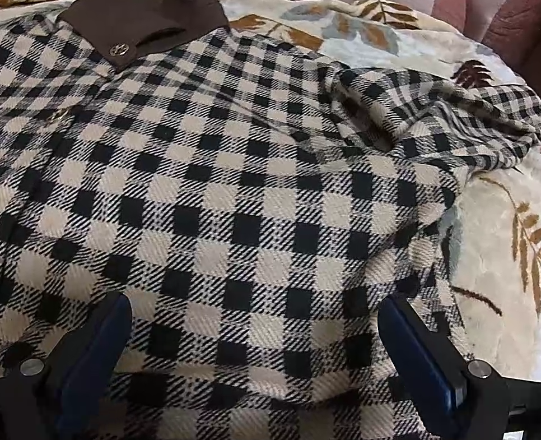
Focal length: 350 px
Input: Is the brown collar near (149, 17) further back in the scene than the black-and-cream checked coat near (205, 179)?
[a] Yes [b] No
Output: [a]
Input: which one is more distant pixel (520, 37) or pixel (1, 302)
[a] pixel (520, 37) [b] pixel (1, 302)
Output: [a]
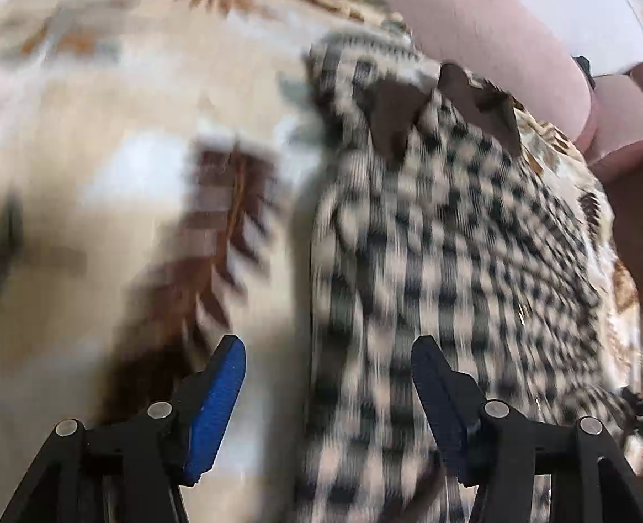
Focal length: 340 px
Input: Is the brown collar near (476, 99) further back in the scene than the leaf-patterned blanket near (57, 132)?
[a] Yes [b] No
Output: [a]
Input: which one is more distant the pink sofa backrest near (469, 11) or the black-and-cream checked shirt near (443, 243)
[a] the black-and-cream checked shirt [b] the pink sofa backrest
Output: [b]
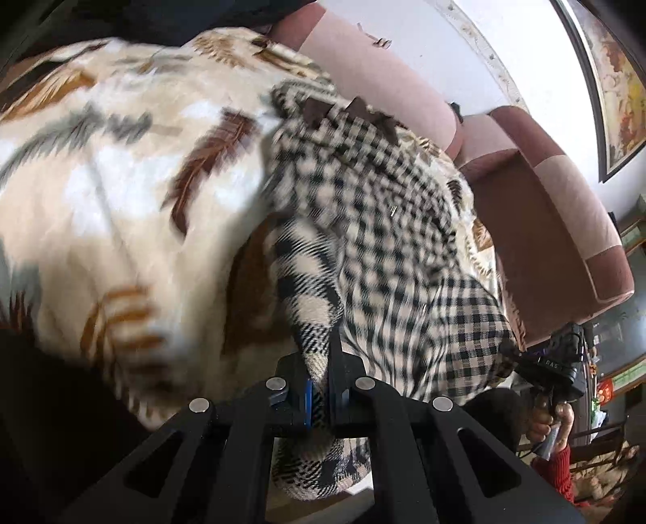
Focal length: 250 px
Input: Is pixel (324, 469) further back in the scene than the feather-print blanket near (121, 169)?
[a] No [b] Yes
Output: [a]
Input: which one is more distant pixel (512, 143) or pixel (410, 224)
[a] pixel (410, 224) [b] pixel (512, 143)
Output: [b]
